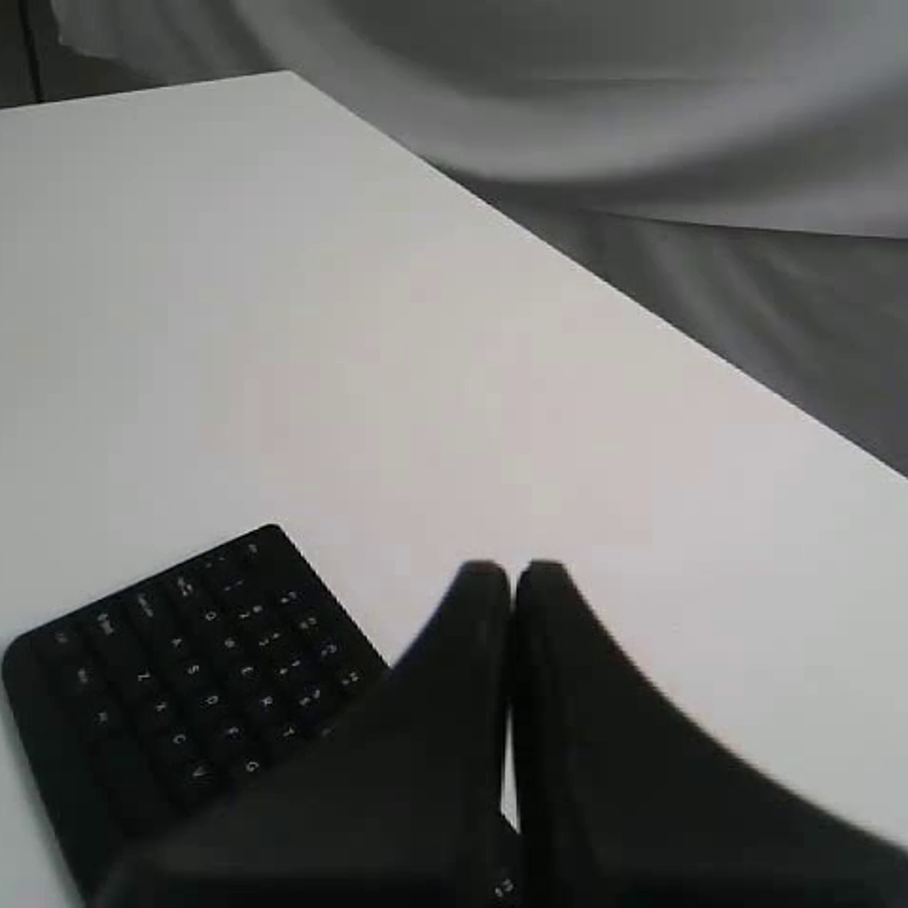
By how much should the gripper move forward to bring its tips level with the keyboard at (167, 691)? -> Roughly 25.4 cm.
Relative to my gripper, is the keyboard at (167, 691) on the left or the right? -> Left.
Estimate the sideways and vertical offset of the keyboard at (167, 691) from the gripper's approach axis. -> 14.9 cm to the left, 19.0 cm down.
